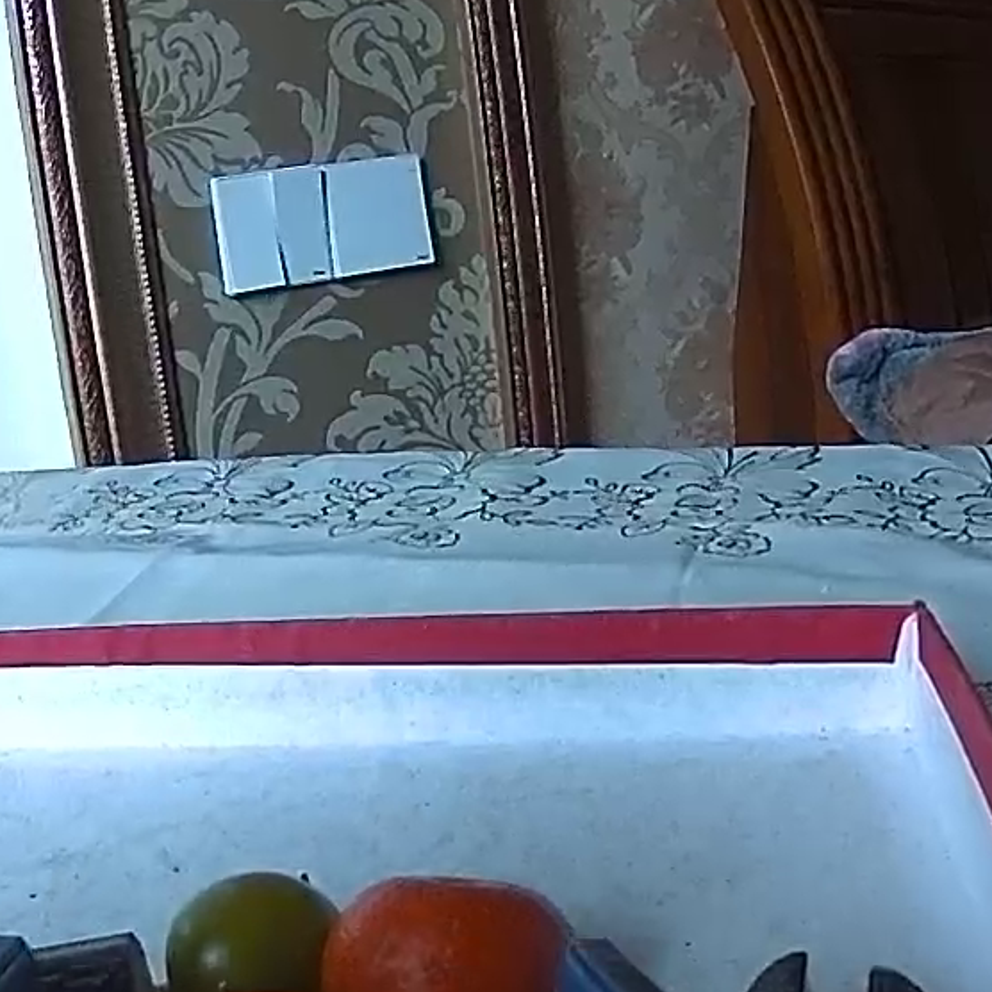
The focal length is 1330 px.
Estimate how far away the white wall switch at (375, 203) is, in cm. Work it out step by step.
Real size ≈ 9.2 cm
Edge pixels: (369, 157), (386, 272)
Size in pixels = √((386 - 369)² + (272 - 157)²) = 116 px
Depth = focal length × real size / size in pixels = 1330 × 9.2 / 116 = 105.5 cm
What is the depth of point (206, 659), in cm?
36.0
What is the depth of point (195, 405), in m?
0.988
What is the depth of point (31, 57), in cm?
85.7
